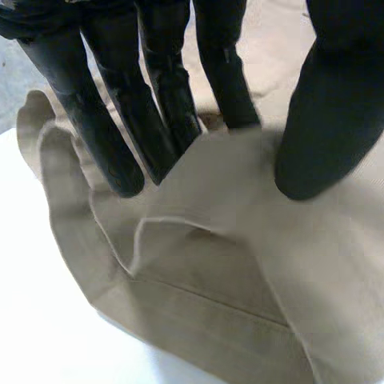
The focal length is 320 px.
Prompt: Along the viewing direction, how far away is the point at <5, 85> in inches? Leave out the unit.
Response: 24.1

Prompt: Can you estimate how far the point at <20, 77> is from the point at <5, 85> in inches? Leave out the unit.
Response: 1.2

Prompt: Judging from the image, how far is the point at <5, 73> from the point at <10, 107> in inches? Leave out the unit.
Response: 2.4

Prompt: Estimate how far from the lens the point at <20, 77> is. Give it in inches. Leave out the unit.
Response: 24.2

